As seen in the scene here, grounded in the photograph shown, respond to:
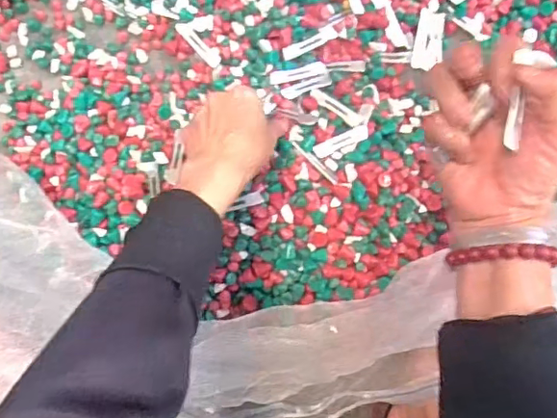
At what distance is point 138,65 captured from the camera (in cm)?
54.3

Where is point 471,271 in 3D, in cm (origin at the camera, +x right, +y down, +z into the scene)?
(12.0, 3.9, 33.6)

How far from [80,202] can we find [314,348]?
271mm

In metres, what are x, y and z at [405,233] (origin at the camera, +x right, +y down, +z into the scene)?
(0.121, 0.023, 0.515)

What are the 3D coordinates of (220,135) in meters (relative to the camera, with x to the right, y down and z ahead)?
(-0.043, -0.055, 0.404)

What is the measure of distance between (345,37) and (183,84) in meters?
0.168

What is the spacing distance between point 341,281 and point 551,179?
0.758ft

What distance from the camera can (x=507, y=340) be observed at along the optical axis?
0.294m

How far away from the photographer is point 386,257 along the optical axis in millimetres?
518

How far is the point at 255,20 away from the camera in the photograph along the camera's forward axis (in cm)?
52.8

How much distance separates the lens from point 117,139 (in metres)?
0.524

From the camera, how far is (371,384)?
49.7 cm

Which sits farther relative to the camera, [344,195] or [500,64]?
[344,195]

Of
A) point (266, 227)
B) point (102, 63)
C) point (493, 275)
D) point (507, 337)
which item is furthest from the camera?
point (102, 63)

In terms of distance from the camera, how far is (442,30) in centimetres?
54.2

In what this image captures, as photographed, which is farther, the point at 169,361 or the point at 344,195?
the point at 344,195

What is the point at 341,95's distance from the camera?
54.0cm

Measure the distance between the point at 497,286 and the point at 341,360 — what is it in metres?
0.143

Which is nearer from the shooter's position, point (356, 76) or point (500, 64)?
point (500, 64)

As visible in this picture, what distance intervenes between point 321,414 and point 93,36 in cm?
42.5

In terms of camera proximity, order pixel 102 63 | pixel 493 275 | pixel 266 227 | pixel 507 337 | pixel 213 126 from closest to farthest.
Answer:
1. pixel 507 337
2. pixel 493 275
3. pixel 213 126
4. pixel 266 227
5. pixel 102 63

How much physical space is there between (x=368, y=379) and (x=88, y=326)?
30.8 cm

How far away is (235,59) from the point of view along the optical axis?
534 millimetres
